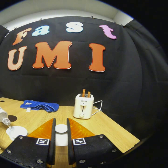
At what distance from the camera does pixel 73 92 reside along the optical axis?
2.112 feet

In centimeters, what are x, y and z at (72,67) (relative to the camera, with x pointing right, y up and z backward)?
(-9.3, 15.3, -60.4)

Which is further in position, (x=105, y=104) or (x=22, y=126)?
(x=105, y=104)

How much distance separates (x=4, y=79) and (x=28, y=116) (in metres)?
0.607

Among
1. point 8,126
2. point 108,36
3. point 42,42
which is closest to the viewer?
point 8,126

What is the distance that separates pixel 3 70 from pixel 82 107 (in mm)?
943

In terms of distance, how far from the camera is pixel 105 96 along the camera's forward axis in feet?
2.192

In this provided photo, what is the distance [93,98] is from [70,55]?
1.414 ft

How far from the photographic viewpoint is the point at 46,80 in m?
0.589

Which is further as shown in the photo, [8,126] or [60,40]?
[60,40]

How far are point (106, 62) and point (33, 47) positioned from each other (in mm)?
719

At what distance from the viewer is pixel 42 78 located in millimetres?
581

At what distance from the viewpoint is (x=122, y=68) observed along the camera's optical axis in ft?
2.095

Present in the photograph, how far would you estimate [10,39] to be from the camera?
1.506ft

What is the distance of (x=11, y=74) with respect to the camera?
0.493 m

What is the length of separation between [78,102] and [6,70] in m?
0.848

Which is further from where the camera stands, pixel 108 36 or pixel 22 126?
pixel 108 36

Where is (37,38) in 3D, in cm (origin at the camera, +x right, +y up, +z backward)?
(-43.1, 56.9, -54.1)

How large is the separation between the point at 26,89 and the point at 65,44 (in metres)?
0.632

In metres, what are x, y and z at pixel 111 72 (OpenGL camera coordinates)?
(0.255, 0.114, -0.637)

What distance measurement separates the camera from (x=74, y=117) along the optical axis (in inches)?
18.13

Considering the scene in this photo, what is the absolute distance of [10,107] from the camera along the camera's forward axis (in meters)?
0.364

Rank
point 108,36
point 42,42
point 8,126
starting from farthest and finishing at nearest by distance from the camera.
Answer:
1. point 108,36
2. point 42,42
3. point 8,126
